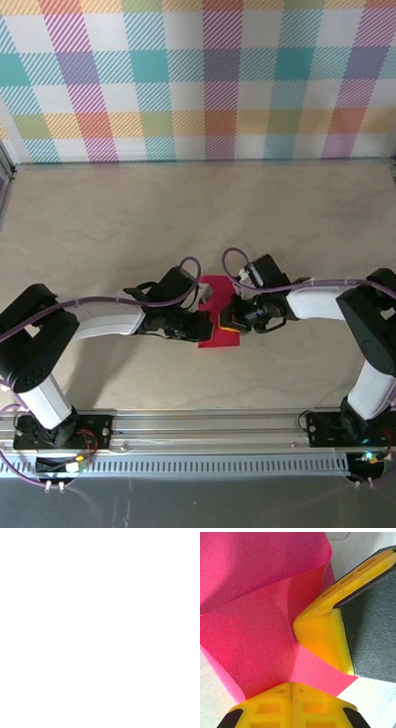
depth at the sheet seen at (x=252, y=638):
8.0 cm
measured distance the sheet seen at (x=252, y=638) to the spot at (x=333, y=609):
4.2 cm
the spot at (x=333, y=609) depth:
6.5 cm
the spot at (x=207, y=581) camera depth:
6.8 cm
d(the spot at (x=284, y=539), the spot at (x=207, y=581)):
4.6 cm
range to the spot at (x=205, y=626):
6.9 cm
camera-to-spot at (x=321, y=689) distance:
11.7 cm
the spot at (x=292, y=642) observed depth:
9.6 cm
